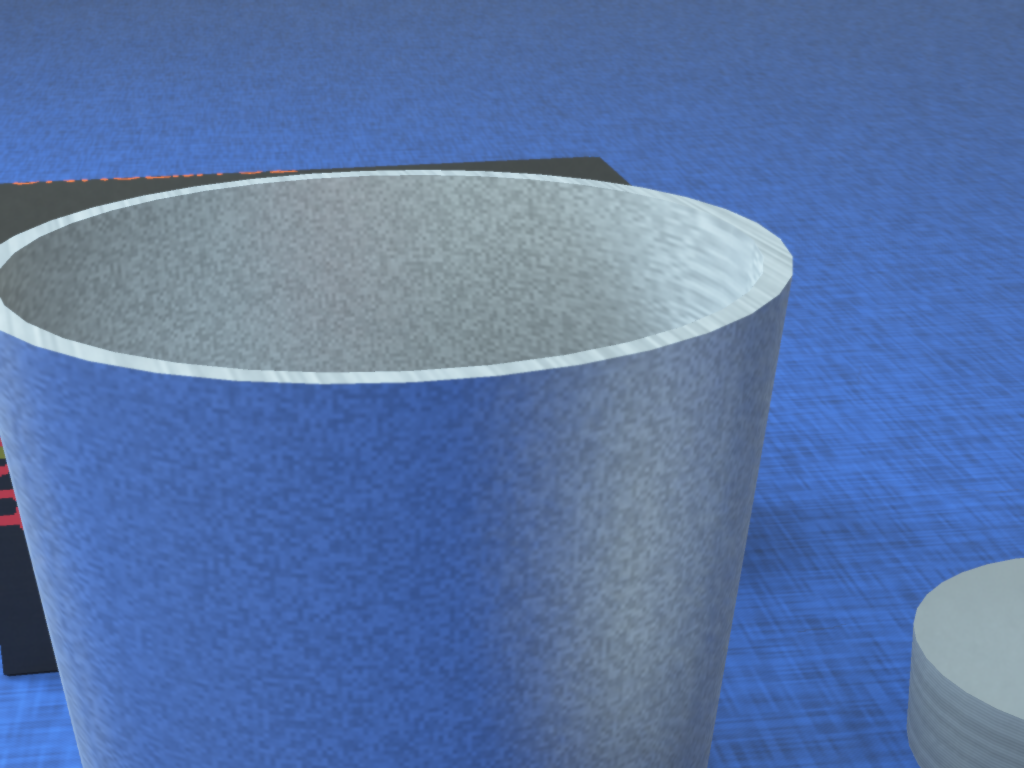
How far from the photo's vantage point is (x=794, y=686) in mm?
315

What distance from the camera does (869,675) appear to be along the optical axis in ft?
1.046

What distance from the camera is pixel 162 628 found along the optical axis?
16.9 centimetres

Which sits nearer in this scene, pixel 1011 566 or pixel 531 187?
pixel 531 187

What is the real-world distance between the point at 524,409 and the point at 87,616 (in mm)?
51

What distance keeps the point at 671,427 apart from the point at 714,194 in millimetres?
521

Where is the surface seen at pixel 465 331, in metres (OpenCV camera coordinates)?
(-0.006, -0.007, 0.234)

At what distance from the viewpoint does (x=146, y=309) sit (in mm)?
219

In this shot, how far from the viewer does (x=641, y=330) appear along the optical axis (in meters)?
0.221

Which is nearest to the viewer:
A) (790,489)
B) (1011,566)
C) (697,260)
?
(697,260)

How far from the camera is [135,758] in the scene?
18.0 centimetres

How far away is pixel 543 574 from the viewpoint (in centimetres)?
16.5

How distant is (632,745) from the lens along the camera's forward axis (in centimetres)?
18.1

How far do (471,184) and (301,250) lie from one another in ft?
0.076

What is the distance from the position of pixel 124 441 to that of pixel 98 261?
56 mm

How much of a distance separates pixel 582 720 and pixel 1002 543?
0.718 ft

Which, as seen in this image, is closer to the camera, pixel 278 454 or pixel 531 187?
pixel 278 454

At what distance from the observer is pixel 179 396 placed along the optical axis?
15.6 centimetres

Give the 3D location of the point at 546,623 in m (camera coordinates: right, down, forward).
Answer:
(0.003, 0.022, 0.167)

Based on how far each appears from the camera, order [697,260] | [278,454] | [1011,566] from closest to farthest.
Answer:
[278,454]
[697,260]
[1011,566]

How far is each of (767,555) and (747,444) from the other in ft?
0.627

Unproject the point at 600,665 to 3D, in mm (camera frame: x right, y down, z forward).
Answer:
(8, 27, 173)

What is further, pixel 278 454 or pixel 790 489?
pixel 790 489
